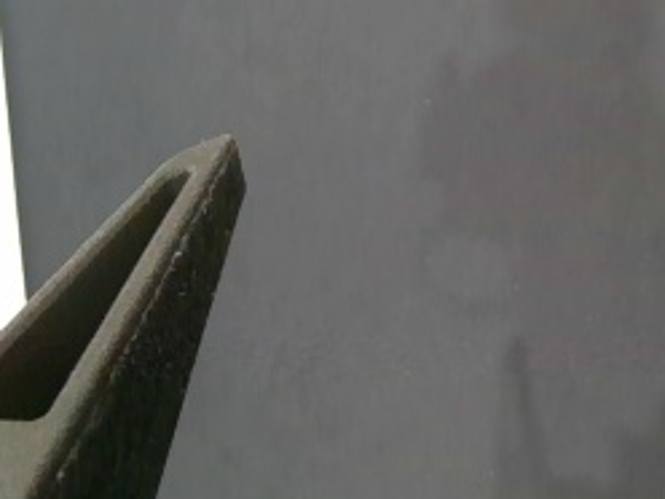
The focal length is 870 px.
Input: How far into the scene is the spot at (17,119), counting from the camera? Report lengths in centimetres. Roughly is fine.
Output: 44 cm.
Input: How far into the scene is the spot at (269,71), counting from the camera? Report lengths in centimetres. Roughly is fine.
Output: 39 cm.
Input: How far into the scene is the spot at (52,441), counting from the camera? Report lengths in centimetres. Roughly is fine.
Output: 8 cm.
